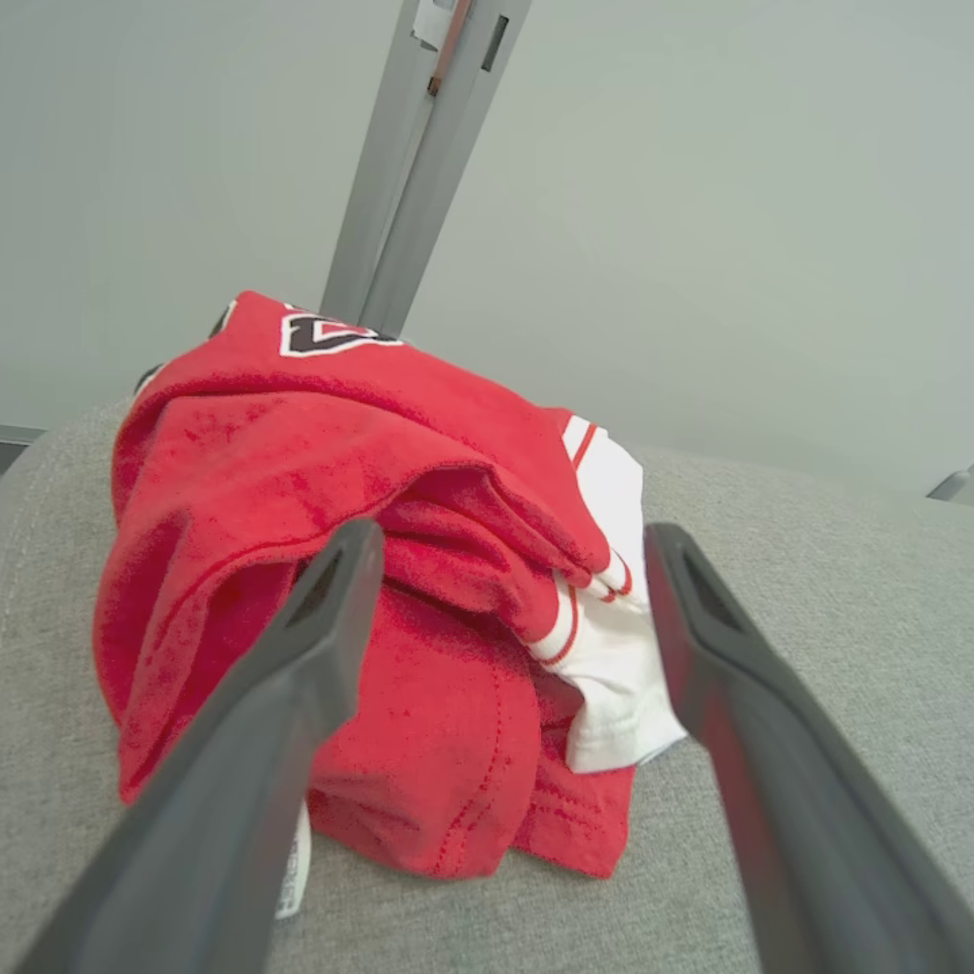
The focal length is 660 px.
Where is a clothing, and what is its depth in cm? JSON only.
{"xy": [305, 428], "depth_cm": 16.0}
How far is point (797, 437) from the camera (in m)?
0.87
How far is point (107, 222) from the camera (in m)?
0.48
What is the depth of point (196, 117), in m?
0.45
